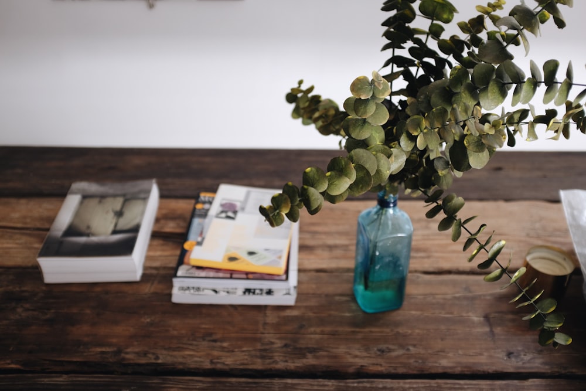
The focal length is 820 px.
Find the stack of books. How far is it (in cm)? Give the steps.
Location: (237, 252)
Edge pixels: (190, 224), (296, 288)
Apparent size = sqrt((296 - 190)^2 + (288 - 224)^2) = 124 px
Actual size ≈ 19.2 cm
Distance from the camera = focal length * actual size / apparent size = 820 * 19.2 / 124 = 127.0 cm
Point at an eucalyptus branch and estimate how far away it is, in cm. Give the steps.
Location: (495, 275)
Edge pixels: (423, 189), (568, 343)
Apparent size = sqrt((568 - 423)^2 + (343 - 189)^2) = 212 px
Actual size ≈ 25.7 cm
Distance from the camera = focal length * actual size / apparent size = 820 * 25.7 / 212 = 99.4 cm
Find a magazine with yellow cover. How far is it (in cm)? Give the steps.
Location: (242, 234)
Edge pixels: (210, 209), (285, 267)
Apparent size = sqrt((285 - 210)^2 + (267 - 209)^2) = 95 px
Actual size ≈ 15.0 cm
Distance from the camera = focal length * actual size / apparent size = 820 * 15.0 / 95 = 129.5 cm
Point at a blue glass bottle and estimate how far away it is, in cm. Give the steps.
Location: (382, 255)
Edge pixels: (377, 311), (388, 194)
Apparent size = sqrt((388 - 377)^2 + (311 - 194)^2) = 118 px
Actual size ≈ 17.1 cm
Distance from the camera = focal length * actual size / apparent size = 820 * 17.1 / 118 = 118.8 cm
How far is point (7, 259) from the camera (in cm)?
130.1
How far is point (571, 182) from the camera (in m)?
1.494
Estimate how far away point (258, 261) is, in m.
1.246
